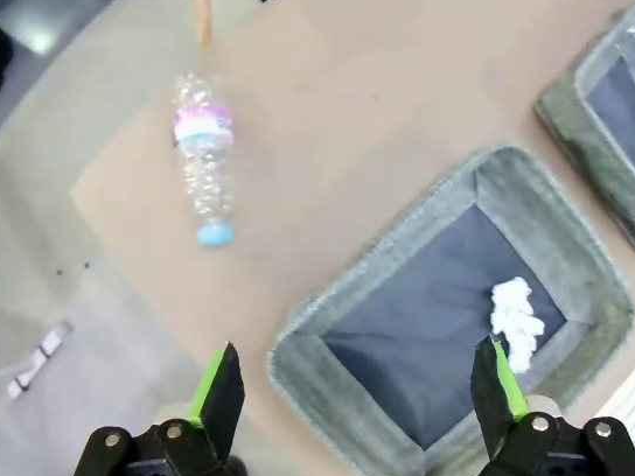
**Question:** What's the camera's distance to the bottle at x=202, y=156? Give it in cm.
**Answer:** Approx. 37.9 centimetres.

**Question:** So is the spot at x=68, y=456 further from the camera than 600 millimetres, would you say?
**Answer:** Yes.

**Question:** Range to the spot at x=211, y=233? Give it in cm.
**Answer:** Approx. 38.2 centimetres.

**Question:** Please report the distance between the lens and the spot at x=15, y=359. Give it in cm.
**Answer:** Approx. 133.9 centimetres.

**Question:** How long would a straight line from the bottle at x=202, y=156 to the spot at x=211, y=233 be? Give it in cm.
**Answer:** Approx. 7.2 centimetres.

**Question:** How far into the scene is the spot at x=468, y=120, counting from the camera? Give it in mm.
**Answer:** Approx. 407 millimetres.

